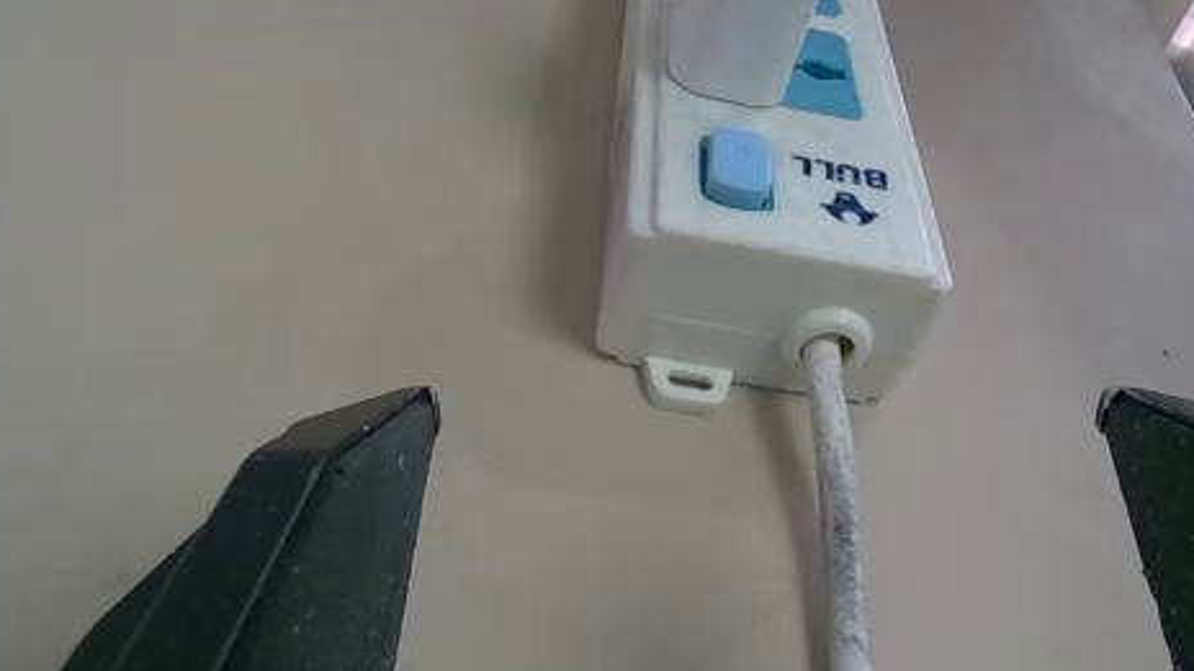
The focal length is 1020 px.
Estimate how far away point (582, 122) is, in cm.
22.5
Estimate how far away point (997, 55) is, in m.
0.292
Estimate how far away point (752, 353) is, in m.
0.180
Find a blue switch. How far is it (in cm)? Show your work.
Pixel: (734, 160)
Edge pixels: (701, 169), (773, 169)
Apparent span = 773 - 701 = 72 px
Real span: about 1.3 cm
Depth = focal length * real span / apparent span = 1020 * 1.3 / 72 = 18.4 cm
